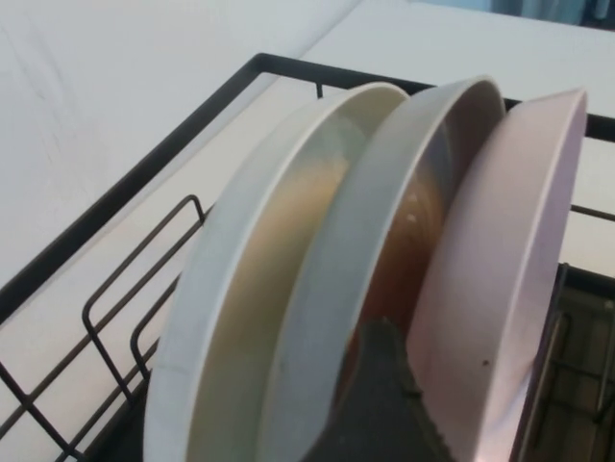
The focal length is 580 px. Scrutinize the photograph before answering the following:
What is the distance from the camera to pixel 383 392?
88 millimetres

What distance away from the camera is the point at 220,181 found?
50.6 centimetres

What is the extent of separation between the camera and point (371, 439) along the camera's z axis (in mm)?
76

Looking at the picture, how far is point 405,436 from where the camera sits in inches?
3.01

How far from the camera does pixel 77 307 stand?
1.392 ft
